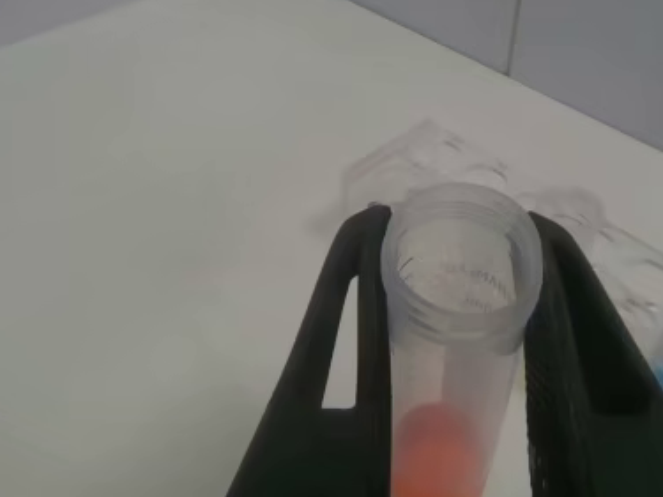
**Out of the point at (264, 382) and the point at (502, 18), which is closer in? Use a full sentence.**
From the camera's viewpoint, the closer of the point at (264, 382) and the point at (502, 18) is the point at (264, 382).

**Compute the depth of the point at (322, 156) in camera coordinates. Use centimetres. Use a full sentence.**
The point at (322, 156) has a depth from the camera of 47.3 cm.

**Which is closer: the point at (131, 370), the point at (313, 191)? Use a full sentence.**
Looking at the point at (131, 370) and the point at (313, 191), what sits nearer the lens is the point at (131, 370).

**How far is the point at (25, 124) to the point at (251, 377) (centimetres)? Use a full sentence.**
Taking depth into account, the point at (25, 124) and the point at (251, 377) are 34.4 cm apart.

**Which is the more distant of the point at (251, 377) and the point at (25, 124)? Use a full sentence.**
Between the point at (251, 377) and the point at (25, 124), the object deeper in the scene is the point at (25, 124).

